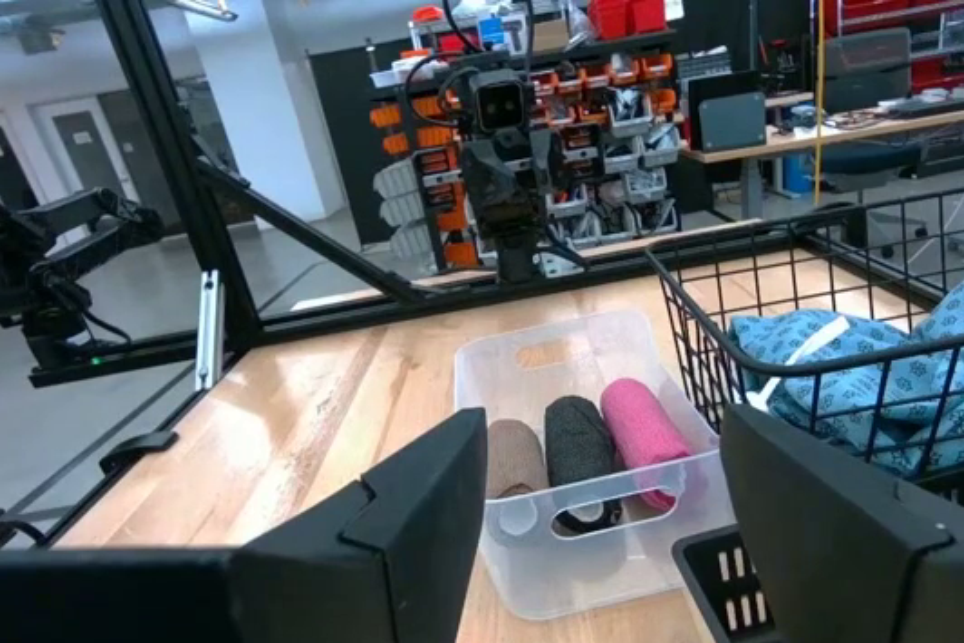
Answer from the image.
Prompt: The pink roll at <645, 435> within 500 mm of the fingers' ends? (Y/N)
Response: Y.

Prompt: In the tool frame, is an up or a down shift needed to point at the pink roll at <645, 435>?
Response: Down.

